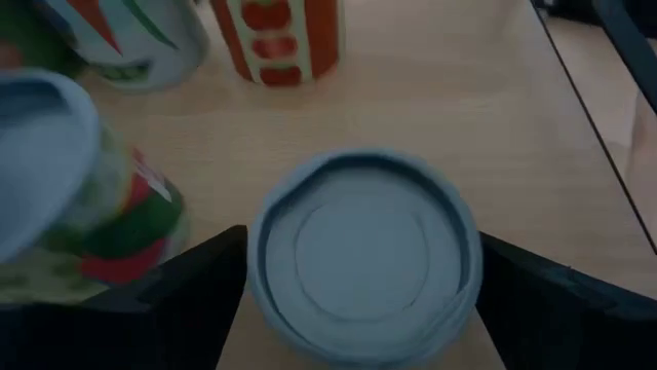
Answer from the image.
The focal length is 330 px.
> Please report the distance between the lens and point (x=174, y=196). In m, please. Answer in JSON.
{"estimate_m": 0.128}
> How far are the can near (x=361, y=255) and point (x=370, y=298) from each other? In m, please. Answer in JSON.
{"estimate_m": 0.012}
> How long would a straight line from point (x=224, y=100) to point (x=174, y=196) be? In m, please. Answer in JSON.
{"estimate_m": 0.061}
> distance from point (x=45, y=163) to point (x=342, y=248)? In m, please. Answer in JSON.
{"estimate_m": 0.085}
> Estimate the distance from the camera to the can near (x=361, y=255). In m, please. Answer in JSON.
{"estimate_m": 0.094}
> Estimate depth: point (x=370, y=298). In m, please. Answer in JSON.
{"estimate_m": 0.089}
